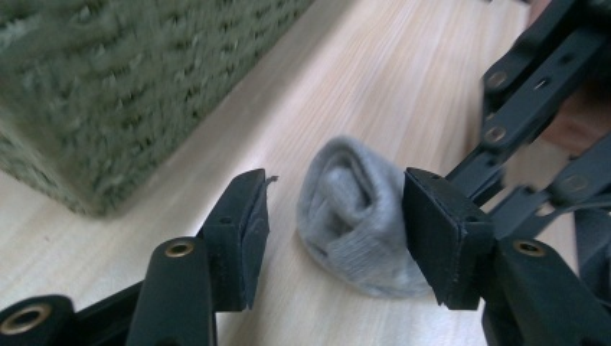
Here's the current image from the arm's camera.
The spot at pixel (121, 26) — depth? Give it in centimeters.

8.2 cm

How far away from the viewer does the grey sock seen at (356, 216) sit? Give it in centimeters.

9.5 cm

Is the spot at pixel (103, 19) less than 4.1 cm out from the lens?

no

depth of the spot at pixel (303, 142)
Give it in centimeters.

15.9 cm

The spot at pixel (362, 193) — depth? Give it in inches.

3.9 in

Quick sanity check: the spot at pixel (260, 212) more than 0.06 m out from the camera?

yes

